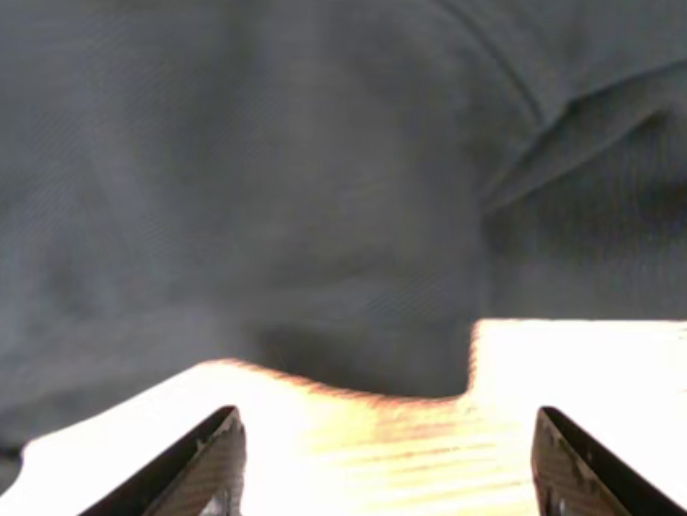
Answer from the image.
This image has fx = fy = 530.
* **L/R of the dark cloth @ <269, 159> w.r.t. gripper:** Left.
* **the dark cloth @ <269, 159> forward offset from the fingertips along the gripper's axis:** 0.052 m.
